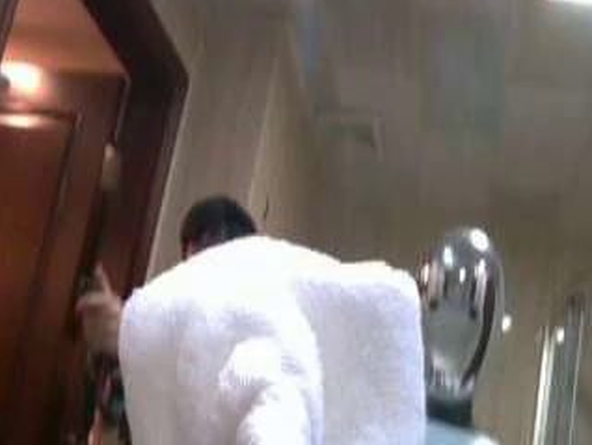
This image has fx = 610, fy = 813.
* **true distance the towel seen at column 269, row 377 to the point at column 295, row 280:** 0.04 meters
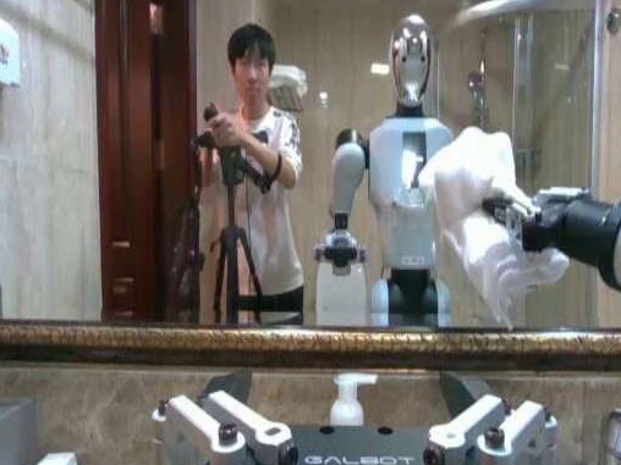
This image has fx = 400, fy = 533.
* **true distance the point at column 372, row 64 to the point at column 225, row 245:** 1.74 meters
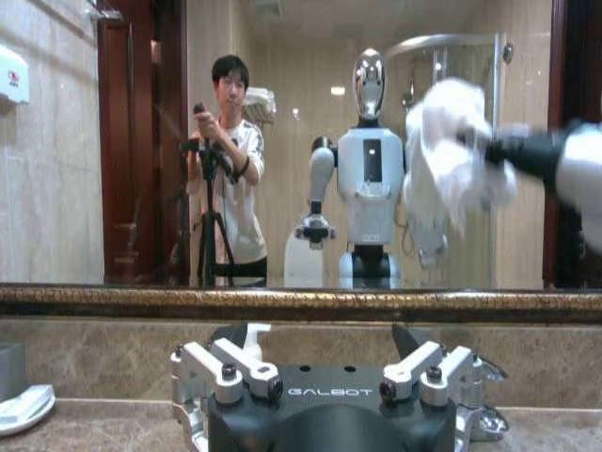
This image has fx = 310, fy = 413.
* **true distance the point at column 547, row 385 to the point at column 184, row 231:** 1.51 meters
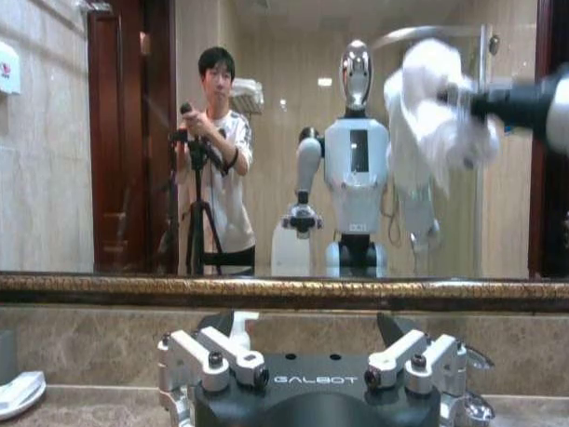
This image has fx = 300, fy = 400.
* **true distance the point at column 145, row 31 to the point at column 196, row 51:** 0.30 meters
